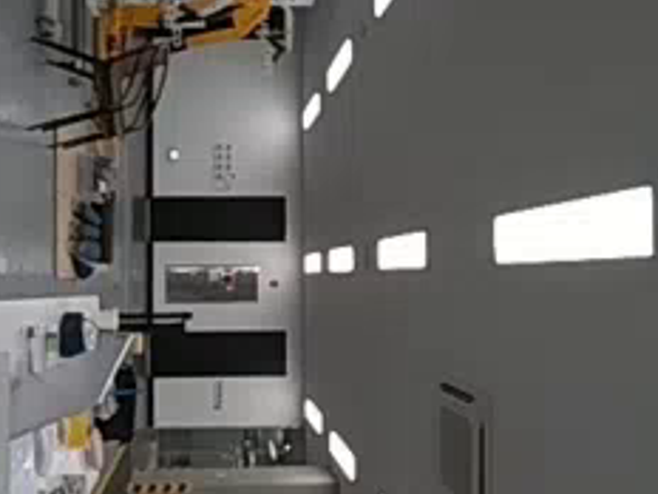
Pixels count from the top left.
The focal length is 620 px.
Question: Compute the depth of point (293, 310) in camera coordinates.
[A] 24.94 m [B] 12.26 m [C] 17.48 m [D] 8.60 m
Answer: [D] 8.60 m

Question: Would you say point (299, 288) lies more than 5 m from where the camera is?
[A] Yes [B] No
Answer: [A] Yes

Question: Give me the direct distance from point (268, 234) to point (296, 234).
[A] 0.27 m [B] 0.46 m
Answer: [B] 0.46 m

